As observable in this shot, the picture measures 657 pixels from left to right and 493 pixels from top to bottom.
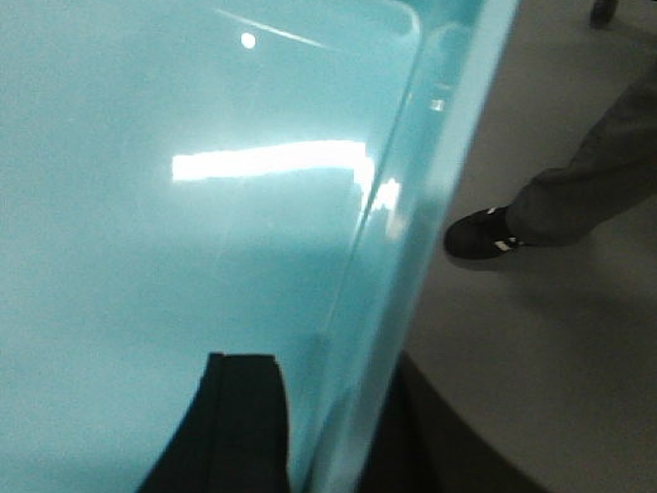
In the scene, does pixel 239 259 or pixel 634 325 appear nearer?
pixel 239 259

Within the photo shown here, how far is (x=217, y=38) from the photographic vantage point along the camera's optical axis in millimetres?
184

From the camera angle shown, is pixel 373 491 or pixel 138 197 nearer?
pixel 373 491

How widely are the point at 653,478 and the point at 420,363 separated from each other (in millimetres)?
440

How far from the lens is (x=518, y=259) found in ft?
4.307

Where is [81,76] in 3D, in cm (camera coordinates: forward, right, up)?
(18.3, -7.4, 5.1)

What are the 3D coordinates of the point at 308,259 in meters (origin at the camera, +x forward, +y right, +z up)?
(0.179, -0.006, -0.004)

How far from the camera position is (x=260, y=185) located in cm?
17.8

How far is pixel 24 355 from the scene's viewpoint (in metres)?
0.169

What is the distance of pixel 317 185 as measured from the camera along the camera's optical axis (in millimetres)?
183

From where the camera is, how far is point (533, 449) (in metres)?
1.163

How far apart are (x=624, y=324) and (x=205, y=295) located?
48.51 inches

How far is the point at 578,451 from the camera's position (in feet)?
3.753

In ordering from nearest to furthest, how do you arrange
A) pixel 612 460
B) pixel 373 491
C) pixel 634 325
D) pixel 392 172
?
pixel 373 491
pixel 392 172
pixel 612 460
pixel 634 325

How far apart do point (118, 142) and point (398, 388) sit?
0.121 m

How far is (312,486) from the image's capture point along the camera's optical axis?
9.1 centimetres

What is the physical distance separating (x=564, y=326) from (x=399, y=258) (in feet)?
4.005
